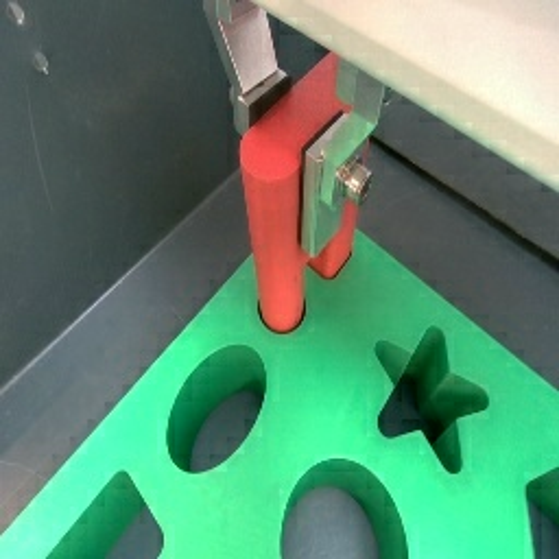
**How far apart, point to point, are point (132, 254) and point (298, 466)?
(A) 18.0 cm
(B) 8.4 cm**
A

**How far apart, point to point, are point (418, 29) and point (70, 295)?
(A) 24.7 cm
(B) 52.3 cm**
A

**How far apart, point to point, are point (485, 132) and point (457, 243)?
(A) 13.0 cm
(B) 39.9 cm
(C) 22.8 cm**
C

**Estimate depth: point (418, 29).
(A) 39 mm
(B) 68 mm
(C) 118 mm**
B

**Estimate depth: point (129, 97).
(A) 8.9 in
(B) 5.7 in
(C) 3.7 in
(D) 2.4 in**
A

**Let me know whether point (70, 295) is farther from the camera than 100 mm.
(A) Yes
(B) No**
A

